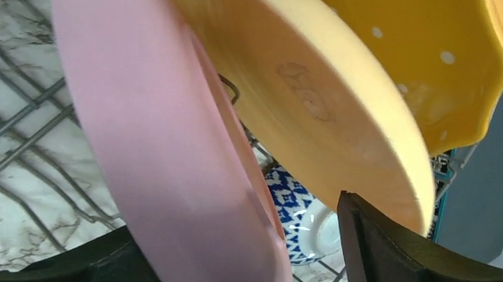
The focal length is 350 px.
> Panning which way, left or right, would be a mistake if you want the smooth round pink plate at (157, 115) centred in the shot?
Right
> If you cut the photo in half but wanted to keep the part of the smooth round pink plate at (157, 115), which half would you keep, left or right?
Left
